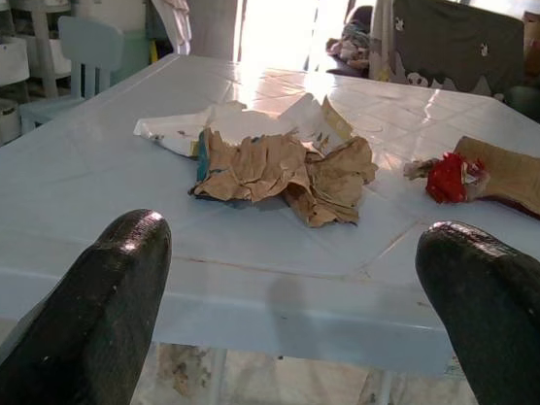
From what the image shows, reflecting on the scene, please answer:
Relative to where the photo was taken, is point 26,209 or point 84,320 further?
point 26,209

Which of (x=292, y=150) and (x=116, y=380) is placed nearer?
(x=116, y=380)

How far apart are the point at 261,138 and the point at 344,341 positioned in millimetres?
212

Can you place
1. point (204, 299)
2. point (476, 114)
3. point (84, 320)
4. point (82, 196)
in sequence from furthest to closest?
point (476, 114), point (82, 196), point (204, 299), point (84, 320)

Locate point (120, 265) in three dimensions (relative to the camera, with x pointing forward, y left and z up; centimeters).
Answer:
(7.2, 2.7, -1.2)

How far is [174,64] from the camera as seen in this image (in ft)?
2.594

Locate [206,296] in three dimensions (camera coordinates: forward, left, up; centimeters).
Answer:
(22.2, 3.6, -5.3)

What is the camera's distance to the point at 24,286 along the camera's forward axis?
217 mm

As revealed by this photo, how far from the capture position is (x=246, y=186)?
30.3 cm

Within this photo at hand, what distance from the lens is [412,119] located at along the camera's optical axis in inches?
25.91

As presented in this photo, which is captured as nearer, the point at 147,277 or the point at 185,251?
the point at 147,277

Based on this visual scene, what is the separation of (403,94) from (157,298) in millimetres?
833

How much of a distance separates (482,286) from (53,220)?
0.261m

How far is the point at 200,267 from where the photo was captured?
24.3 cm

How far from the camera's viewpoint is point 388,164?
442 mm

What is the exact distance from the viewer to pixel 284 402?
0.941 meters

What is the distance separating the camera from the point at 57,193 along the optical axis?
29.0cm

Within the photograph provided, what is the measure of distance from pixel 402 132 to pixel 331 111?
21.1 centimetres

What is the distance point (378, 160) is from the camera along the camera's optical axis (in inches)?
17.76

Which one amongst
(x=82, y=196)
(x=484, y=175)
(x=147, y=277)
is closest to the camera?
(x=147, y=277)

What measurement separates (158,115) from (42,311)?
0.455 meters

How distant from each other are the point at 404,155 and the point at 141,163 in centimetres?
30.8

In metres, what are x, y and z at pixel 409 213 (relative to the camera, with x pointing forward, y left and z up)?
(0.344, -0.121, -0.009)
